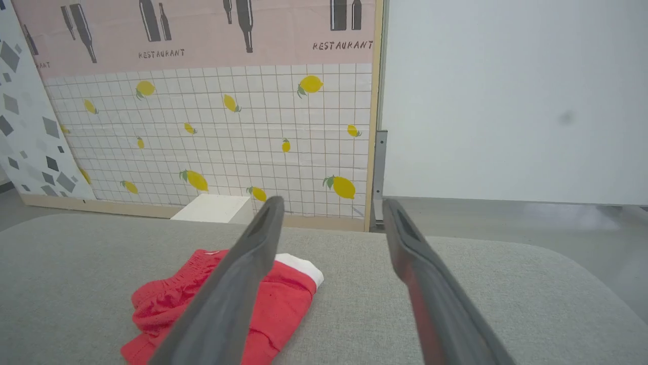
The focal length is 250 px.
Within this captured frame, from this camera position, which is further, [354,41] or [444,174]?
[444,174]

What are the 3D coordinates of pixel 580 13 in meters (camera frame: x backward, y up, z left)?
(-0.729, 0.522, -0.790)

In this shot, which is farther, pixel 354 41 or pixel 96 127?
pixel 96 127

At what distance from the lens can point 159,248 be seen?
39.2cm

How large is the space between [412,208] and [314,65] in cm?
72.3

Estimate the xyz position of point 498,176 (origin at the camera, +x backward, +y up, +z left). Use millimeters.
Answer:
(-992, 22, -692)

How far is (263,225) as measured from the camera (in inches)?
3.54

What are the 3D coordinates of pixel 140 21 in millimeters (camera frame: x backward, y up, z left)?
(-765, 510, 585)

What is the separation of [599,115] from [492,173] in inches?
15.31

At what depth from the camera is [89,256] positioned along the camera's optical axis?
0.374 m

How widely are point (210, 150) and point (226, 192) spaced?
0.180 metres

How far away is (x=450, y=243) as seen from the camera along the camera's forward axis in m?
0.402

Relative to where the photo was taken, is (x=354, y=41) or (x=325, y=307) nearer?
(x=325, y=307)

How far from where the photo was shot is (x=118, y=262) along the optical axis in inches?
14.13

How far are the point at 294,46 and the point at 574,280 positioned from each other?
2.625ft

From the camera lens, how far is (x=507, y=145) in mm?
936

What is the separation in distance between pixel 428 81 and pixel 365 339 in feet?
2.884

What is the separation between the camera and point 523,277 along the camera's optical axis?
33.0 cm

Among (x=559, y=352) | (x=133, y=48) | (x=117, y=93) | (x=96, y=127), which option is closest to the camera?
(x=559, y=352)

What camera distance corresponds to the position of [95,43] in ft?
2.681

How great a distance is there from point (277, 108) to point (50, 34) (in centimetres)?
86.9

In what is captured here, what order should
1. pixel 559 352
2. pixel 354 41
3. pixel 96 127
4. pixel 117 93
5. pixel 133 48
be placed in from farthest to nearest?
pixel 96 127, pixel 117 93, pixel 133 48, pixel 354 41, pixel 559 352

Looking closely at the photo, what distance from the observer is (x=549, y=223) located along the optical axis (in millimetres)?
984
